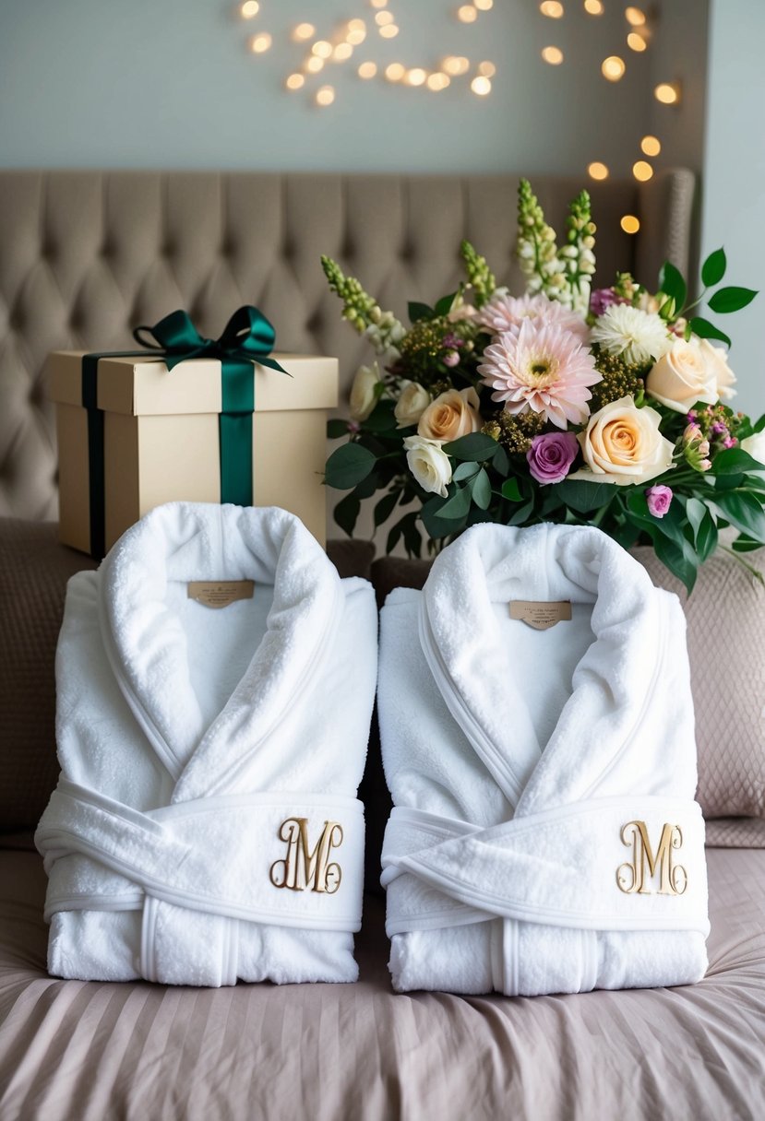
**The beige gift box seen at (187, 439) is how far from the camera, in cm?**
The camera is 173.9 centimeters from the beige gift box seen at (187, 439).

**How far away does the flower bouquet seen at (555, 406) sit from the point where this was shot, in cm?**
Looks like 166.4 centimeters.

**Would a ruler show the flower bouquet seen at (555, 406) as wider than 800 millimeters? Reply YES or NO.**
NO

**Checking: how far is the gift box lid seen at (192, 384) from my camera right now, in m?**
Roughly 1.720 meters.

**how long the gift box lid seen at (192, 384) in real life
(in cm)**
My estimate is 31.0 centimeters.

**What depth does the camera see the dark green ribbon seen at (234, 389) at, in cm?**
Around 174.5 centimeters.

